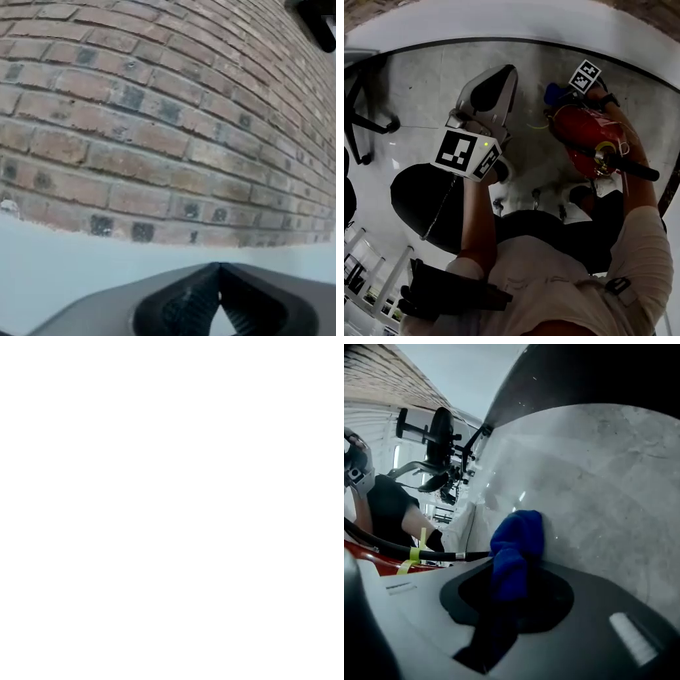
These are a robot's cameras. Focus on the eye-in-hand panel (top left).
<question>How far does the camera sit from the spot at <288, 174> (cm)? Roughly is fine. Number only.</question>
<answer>35</answer>
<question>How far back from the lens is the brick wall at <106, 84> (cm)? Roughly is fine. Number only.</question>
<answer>27</answer>
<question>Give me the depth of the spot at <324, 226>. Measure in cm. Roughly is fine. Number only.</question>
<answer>40</answer>
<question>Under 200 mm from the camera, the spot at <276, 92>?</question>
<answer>Nope</answer>
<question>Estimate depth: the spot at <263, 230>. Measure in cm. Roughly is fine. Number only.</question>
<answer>33</answer>
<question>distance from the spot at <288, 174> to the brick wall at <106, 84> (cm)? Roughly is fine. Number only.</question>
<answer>50</answer>
